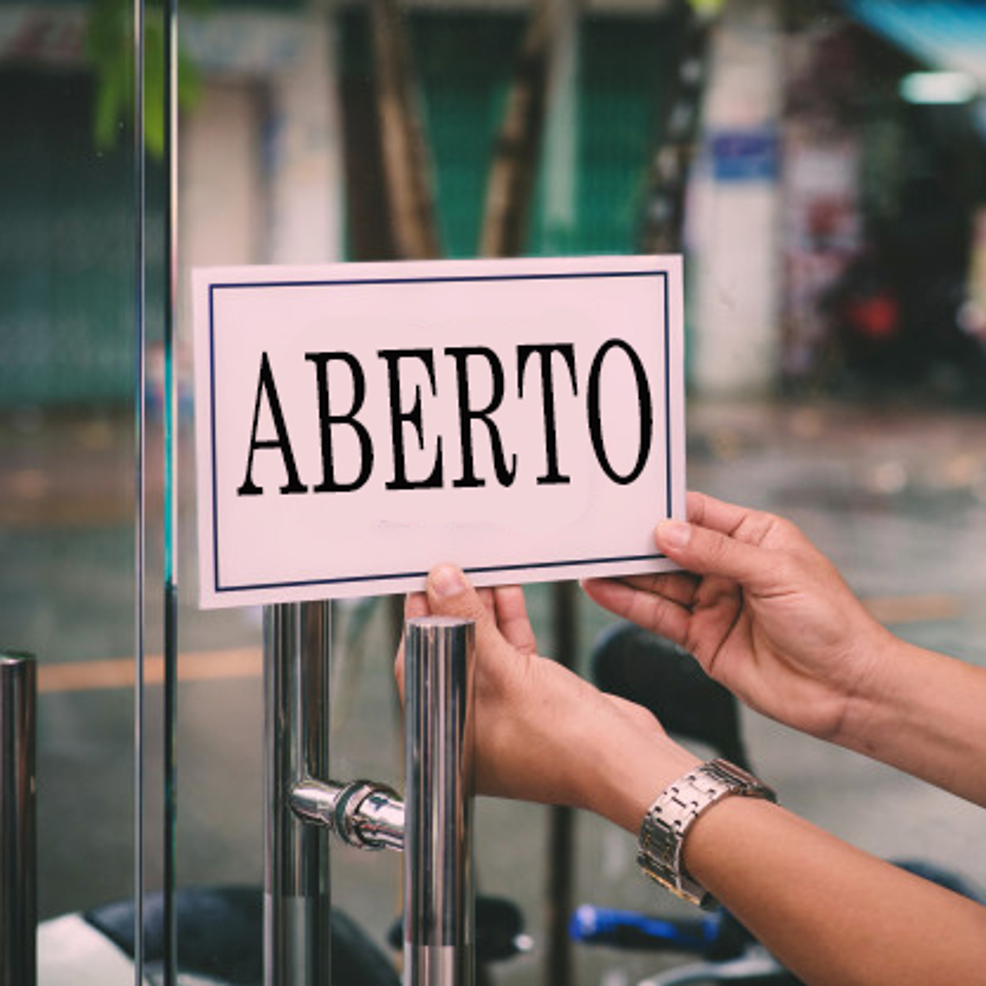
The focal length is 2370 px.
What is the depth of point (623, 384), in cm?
120.4
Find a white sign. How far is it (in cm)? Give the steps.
Location: (436, 422)
Edges: (199, 450), (682, 398)
Span in pixels = √((682 - 199)² + (450 - 398)²) = 486 px
True span ≈ 23.6 cm
Depth = focal length × true span / span in pixels = 2370 × 23.6 / 486 = 115.1 cm
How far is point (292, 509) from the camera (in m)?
1.134
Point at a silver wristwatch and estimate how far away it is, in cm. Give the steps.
Location: (682, 821)
Edges: (653, 878), (727, 762)
Span in pixels = √((727 - 653)² + (878 - 762)²) = 138 px
True span ≈ 6.5 cm
Depth = focal length × true span / span in pixels = 2370 × 6.5 / 138 = 111.6 cm
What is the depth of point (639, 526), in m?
1.225
